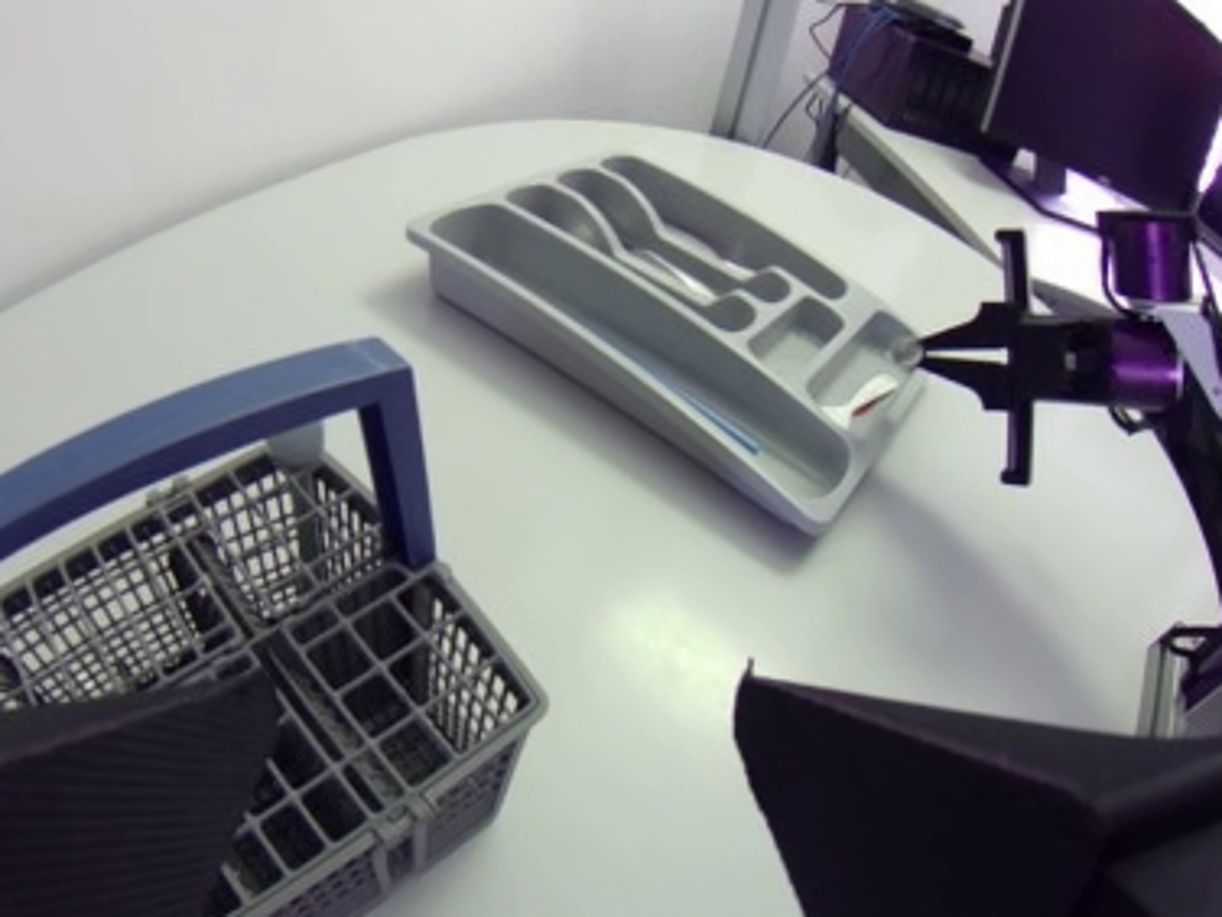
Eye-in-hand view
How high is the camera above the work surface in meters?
0.322 meters
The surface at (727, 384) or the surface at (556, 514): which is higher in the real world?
the surface at (727, 384)
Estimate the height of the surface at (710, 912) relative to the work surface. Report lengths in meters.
0.000 meters
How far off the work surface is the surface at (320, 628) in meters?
0.113 meters
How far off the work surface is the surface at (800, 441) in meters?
0.015 meters
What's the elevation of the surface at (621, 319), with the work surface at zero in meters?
0.020 meters
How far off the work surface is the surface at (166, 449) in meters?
0.215 meters
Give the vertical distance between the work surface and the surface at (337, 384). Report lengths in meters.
0.209 meters
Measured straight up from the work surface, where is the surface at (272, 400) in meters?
0.212 meters
